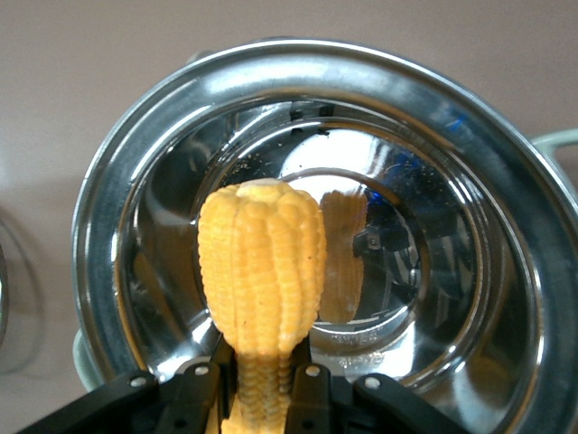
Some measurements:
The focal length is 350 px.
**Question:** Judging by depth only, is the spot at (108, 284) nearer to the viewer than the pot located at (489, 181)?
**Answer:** nope

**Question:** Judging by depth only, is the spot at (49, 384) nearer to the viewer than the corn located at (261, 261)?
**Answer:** nope

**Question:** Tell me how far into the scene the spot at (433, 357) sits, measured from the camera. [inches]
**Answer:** It's 7.5 inches away.

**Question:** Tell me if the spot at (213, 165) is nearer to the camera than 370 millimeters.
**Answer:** yep

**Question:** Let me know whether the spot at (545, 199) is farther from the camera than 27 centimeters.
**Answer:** nope

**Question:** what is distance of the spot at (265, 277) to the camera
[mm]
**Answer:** Looks like 119 millimeters.

